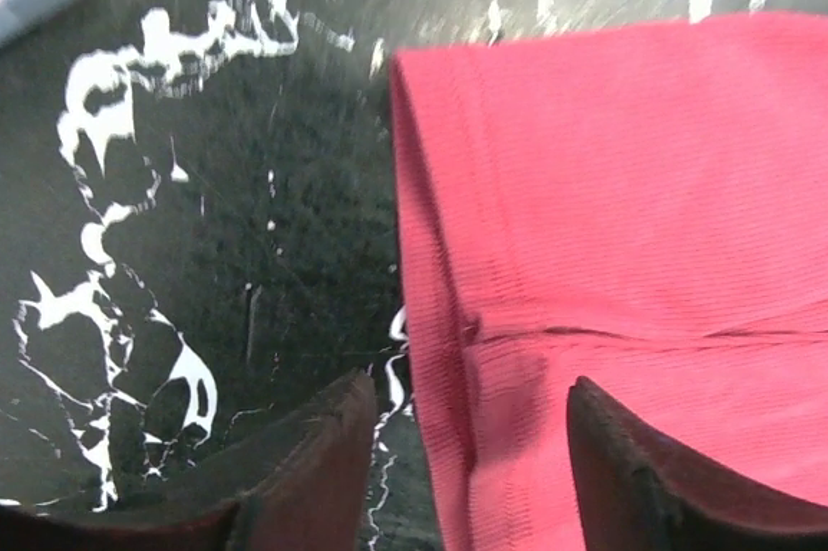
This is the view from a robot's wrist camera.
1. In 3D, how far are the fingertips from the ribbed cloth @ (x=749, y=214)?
~8.3 centimeters
